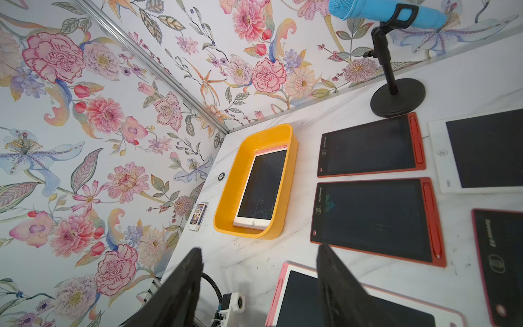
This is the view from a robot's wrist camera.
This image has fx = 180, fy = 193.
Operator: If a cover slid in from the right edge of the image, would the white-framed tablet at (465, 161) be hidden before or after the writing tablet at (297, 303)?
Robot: before
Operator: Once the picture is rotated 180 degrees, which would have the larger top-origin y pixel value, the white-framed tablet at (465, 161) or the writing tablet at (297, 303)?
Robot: the white-framed tablet
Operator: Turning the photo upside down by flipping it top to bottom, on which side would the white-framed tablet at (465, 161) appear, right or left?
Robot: right
